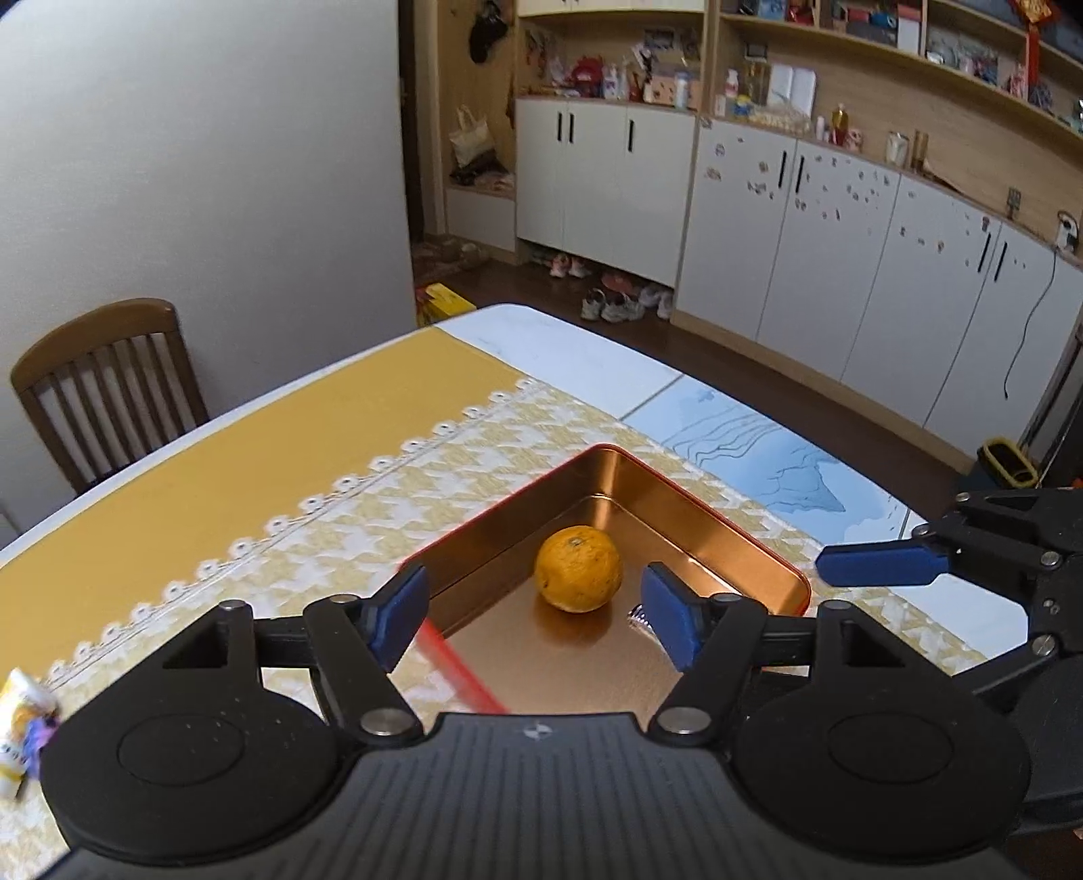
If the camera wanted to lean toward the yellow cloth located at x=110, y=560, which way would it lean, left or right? left
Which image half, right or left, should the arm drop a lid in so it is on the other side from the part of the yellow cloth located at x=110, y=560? right
